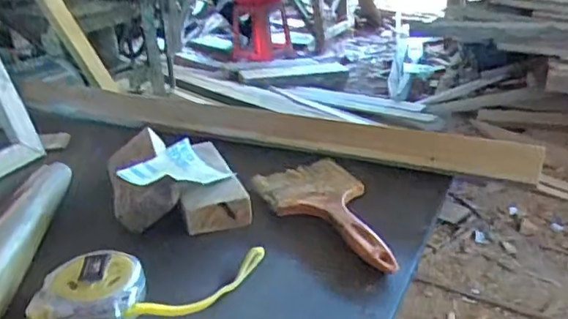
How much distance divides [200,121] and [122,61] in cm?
176.9

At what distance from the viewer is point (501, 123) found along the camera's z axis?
7.724 feet

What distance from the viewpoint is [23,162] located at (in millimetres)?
669

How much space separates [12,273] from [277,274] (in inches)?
7.71

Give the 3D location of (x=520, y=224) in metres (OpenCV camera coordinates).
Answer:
(0.750, 0.206, 1.826)

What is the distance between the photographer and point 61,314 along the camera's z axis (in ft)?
1.244

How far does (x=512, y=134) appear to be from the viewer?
7.724 feet

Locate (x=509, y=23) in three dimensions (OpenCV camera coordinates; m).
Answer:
(0.883, -0.534, 2.247)

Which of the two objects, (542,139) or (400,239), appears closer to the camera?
(400,239)

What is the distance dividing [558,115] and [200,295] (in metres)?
2.118

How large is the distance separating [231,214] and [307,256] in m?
0.080

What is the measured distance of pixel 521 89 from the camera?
7.500ft

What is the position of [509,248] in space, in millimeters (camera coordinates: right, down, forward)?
(700, 276, 1781)

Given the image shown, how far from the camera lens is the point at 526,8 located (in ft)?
7.286

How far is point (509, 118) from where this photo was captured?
2.336 meters

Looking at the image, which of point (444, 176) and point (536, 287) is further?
point (536, 287)

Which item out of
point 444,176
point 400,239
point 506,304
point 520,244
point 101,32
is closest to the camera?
point 400,239

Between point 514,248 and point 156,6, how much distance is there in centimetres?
155.5

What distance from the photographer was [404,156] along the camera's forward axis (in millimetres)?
578

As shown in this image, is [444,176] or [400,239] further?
[444,176]

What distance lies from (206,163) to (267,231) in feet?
0.327

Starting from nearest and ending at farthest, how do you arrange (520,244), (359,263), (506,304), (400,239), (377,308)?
(377,308) → (359,263) → (400,239) → (506,304) → (520,244)

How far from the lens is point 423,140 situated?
0.573m
